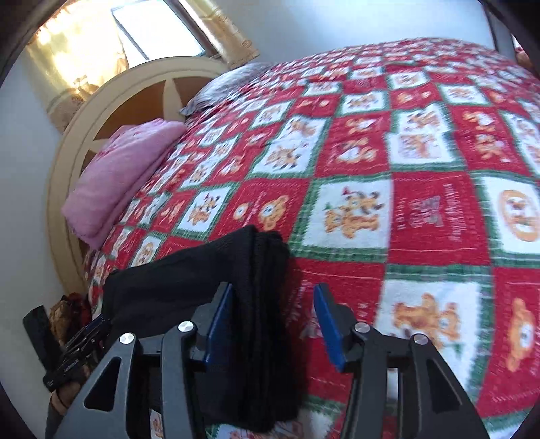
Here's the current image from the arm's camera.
<question>Between the pants located at (267, 304) and the point at (192, 92), what's the distance? Use a full sentence.</question>
<answer>Measured in 3D, the distance from the pants located at (267, 304) to the point at (192, 92) is 143.8 centimeters.</answer>
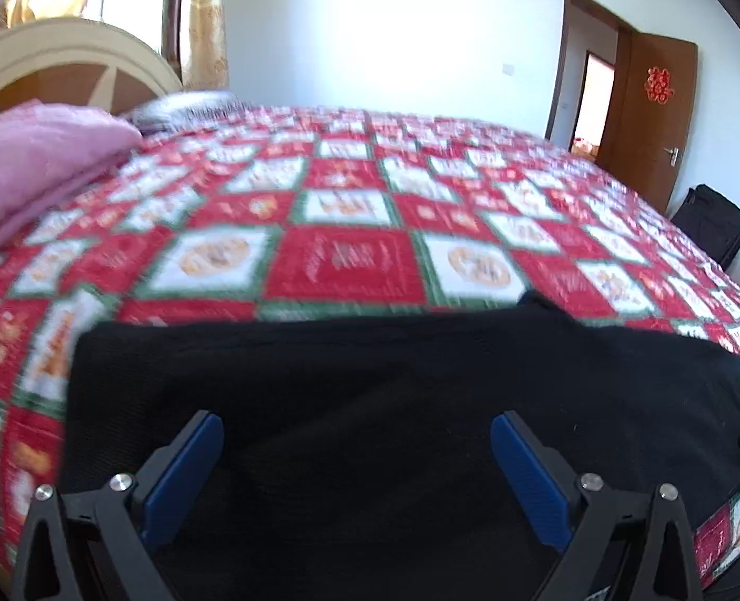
<question>Between the bed located at (349, 257) and the point at (569, 330), what's the distance? Use a full sentence.</question>
<answer>Measured in 3D, the distance from the bed located at (349, 257) to the point at (569, 330) is 14.8 centimeters.</answer>
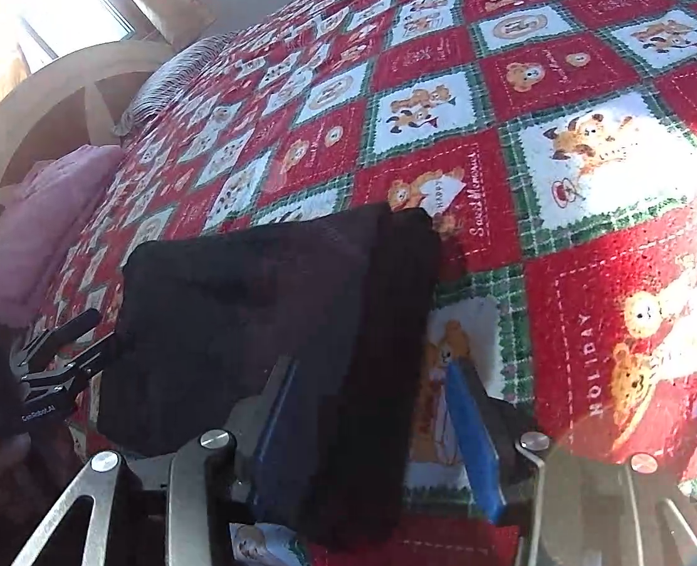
<question>Between the pants located at (274, 310) and the pink pillow located at (48, 222), what's the distance? Use a full sentence.</question>
<answer>Measured in 3D, the distance from the pants located at (274, 310) to the pink pillow located at (48, 222) is 94.5 centimeters.</answer>
